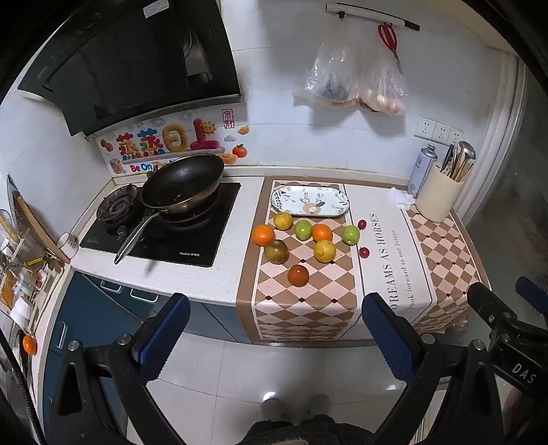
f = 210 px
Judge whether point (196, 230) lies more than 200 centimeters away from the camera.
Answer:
Nope
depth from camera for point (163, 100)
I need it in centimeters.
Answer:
Approximately 55.1 centimeters
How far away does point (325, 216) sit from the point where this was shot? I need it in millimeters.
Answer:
Approximately 671 millimeters
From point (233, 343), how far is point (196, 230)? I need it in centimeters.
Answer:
Approximately 79.1 centimeters
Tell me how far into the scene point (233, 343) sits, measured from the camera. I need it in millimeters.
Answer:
Approximately 1097 millimeters
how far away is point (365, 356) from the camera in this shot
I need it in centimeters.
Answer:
Approximately 101.2 centimeters
